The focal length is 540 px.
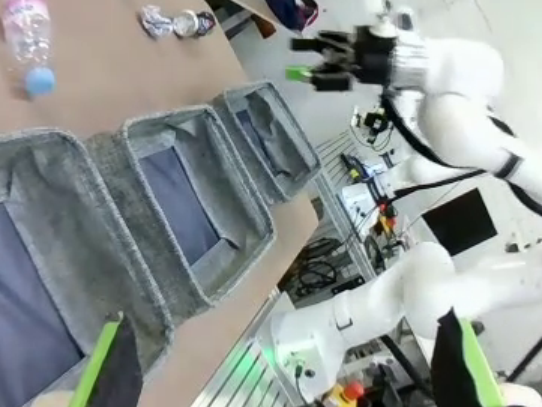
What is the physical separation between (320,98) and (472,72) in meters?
3.221

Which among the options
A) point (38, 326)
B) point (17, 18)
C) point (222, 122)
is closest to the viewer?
point (38, 326)

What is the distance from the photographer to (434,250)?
1006mm

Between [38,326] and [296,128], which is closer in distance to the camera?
[38,326]

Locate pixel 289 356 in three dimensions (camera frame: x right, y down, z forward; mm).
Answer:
(38, 313, 1085)

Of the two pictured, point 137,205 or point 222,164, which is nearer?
point 137,205

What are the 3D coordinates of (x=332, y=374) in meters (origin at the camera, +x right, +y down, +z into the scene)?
(0.131, 0.360, 1.105)

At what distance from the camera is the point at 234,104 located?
1053mm

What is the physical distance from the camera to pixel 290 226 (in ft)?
3.605

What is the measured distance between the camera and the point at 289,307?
124.1cm

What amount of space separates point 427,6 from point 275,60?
3.870 ft

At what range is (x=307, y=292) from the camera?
244.8cm

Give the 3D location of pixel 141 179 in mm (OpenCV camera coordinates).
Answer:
(-128, -24, 531)

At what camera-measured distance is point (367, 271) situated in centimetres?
218.1

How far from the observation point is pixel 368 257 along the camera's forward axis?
86.31 inches

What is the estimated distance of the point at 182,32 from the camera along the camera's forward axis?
3.234 feet

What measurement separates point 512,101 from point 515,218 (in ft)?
2.685

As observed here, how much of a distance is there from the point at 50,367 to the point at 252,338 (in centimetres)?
65.7

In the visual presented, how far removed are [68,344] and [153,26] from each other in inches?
24.53

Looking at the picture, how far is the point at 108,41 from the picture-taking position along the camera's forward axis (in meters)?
0.751

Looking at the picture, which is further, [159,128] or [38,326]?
[159,128]

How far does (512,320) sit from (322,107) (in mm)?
2184

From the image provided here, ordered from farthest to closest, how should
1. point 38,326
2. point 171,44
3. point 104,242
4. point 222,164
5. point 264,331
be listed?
point 264,331 > point 171,44 > point 222,164 > point 104,242 > point 38,326
